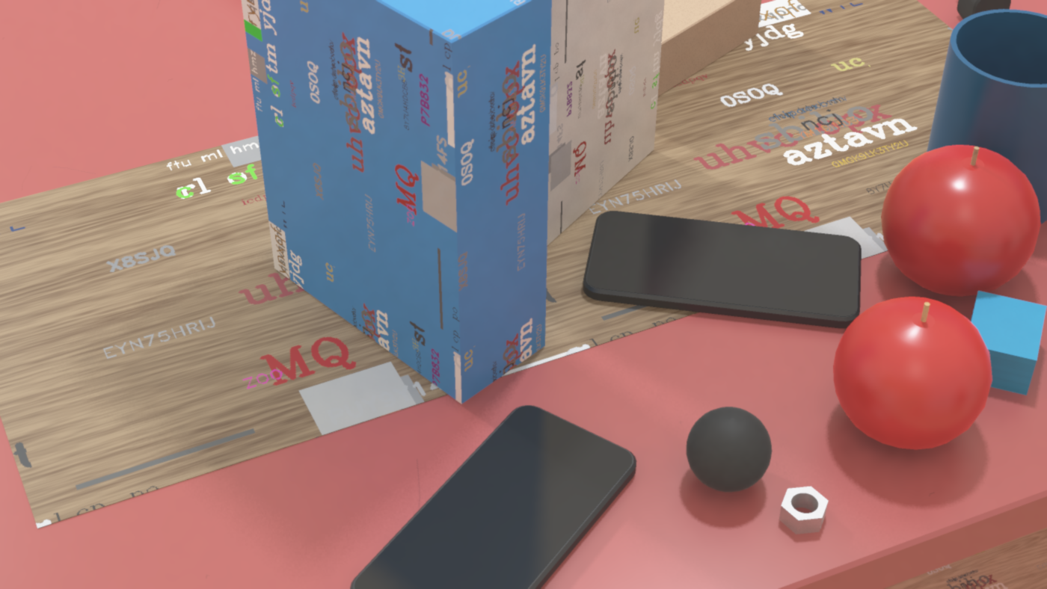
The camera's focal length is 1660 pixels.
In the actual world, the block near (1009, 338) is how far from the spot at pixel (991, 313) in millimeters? The real-world distance between the block near (1009, 338) and the spot at pixel (991, 313) is approximately 19 mm.
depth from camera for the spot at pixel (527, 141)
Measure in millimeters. Looking through the camera, the spot at pixel (527, 141) is about 755 mm away.
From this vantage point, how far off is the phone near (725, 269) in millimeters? The phone near (725, 269) has a depth from the camera of 889 mm.
